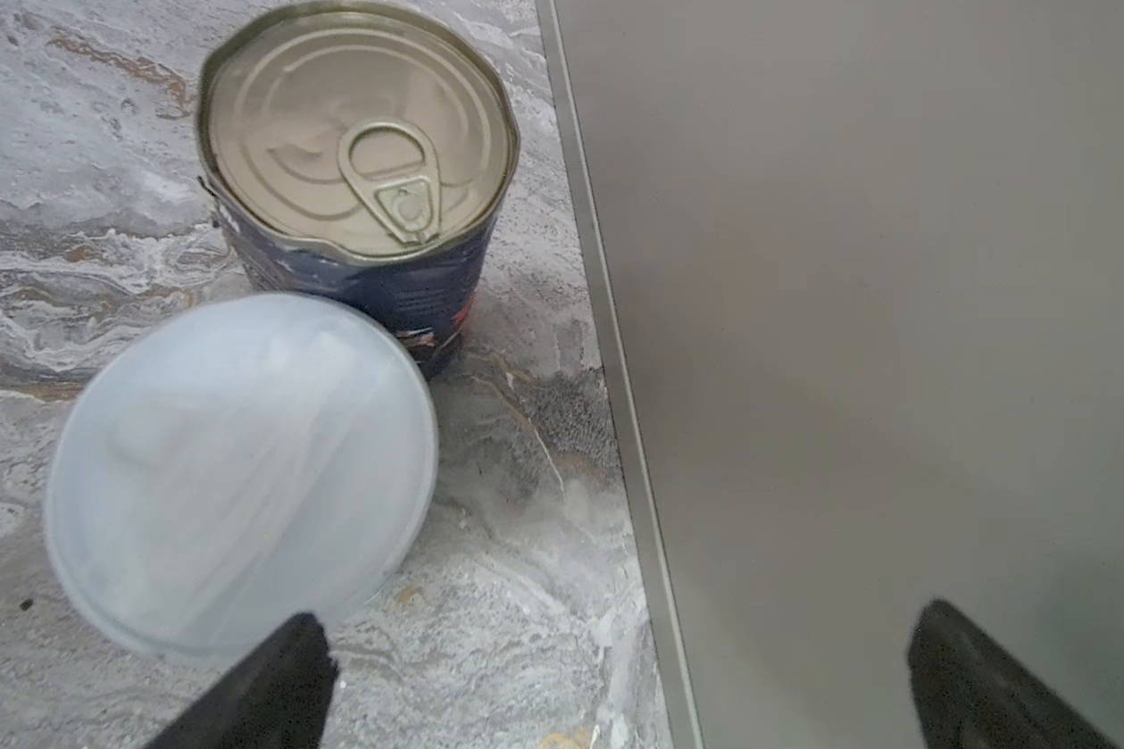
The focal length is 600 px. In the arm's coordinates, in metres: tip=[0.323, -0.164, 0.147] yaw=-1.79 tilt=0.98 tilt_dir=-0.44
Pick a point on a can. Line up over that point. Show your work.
Can: pixel (353, 116)
Going straight down, the gripper lands at: (490, 640)
Gap right in the image ~ -0.059 m
Gap up in the image ~ 0.110 m
Image right, in the arm's axes = (cos(yaw), sin(yaw)) = (cos(-1.79), sin(-1.79)) = (-0.217, -0.976)
Image up, in the arm's axes = (-sin(yaw), cos(yaw)) = (0.976, -0.217)
Move = gap right * image right + gap up * image up = -0.059 * (-0.217, -0.976) + 0.110 * (0.976, -0.217) = (0.120, 0.034) m
Goal = tip + move = (0.323, -0.164) + (0.120, 0.034) = (0.443, -0.130) m
Distance to move = sqrt(0.120**2 + 0.034**2) = 0.125 m
Lined up already (within 0.02 m)? 0.125 >= 0.02, so no
